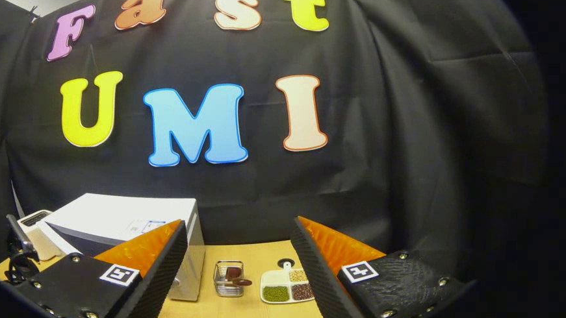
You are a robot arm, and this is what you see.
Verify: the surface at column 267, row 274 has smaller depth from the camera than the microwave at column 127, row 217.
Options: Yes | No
No
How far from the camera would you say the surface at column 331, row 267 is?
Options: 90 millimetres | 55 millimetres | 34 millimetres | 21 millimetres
90 millimetres
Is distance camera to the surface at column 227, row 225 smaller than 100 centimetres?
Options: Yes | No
Yes
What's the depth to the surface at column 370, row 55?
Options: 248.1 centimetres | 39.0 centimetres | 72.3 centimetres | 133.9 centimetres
72.3 centimetres
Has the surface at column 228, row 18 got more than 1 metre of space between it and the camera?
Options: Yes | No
No
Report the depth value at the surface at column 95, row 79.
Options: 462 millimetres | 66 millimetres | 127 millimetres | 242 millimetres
462 millimetres
